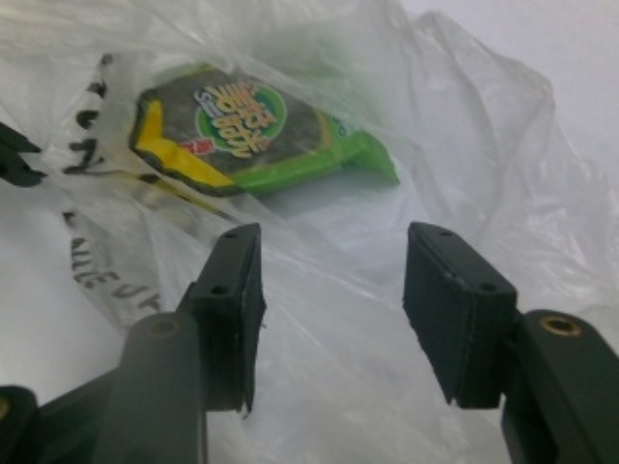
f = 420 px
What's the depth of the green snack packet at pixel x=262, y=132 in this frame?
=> 0.225 m
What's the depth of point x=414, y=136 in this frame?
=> 0.229 m
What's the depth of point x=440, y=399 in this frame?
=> 0.172 m
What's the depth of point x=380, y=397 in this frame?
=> 0.174 m
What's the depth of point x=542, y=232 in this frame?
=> 0.205 m
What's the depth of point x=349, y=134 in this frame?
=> 0.218 m
